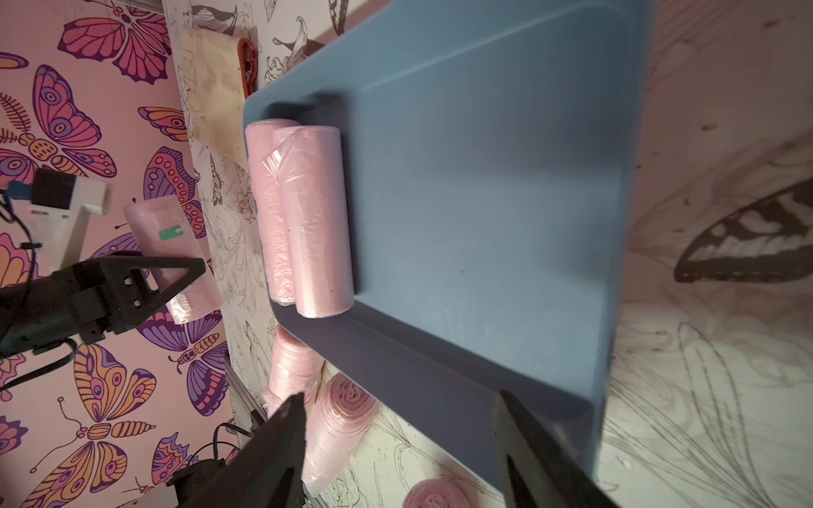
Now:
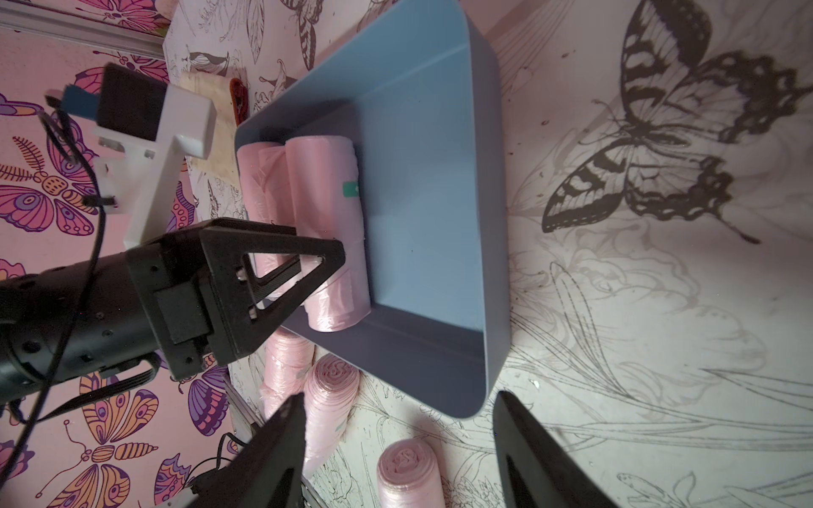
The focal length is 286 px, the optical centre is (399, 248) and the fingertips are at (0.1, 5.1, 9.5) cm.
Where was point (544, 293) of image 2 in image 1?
[661, 360]
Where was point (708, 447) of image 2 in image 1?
out of view
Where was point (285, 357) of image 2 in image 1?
[293, 366]
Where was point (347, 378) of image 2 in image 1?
[366, 402]
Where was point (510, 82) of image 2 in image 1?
[655, 62]
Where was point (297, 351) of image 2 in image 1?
[305, 360]
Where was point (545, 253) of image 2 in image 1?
[672, 309]
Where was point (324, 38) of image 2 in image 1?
out of view
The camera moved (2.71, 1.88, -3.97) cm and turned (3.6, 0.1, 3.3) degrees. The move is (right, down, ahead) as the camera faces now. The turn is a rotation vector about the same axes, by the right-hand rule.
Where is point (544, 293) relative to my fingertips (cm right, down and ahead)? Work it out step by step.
Match in image 1: (661, 360)
Lens distortion: small
Corrected for the turn = (661, 360) rotated by (-3.6, -0.1, -3.3) degrees = (673, 365)
Parallax in x = 673 - 544 = 129 px
Pixels from centre = 673 - 399 = 274 px
Depth = (focal length × move right - pixels from centre × move ahead) / parallax = (286 × 2.71 - 274 × (-3.97)) / 129 = (775.06 - (-1087.78)) / 129 = 1862.84 / 129 = 14.4 cm
Right of the camera ≈ 7.3 cm
Down from the camera ≈ 2.1 cm
From the fingertips = (right, down, depth) - fingertips = (7.3, 2.1, 14.4) - (0.1, 5.1, 9.5) = (7.2, -3.0, 4.9) cm
Would closing now pinch that exact spot? no
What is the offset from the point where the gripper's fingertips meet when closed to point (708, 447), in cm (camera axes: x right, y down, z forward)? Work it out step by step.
Match in image 1: out of view, so can't triangulate
Depth ≈ 11.2 cm
Right of the camera ≈ 12.1 cm
Down from the camera ≈ 7.3 cm
From the fingertips = (right, down, depth) - fingertips = (12.1, 7.3, 11.2) - (0.1, 5.1, 9.5) = (12.0, 2.2, 1.7) cm
Would closing now pinch that exact spot? no
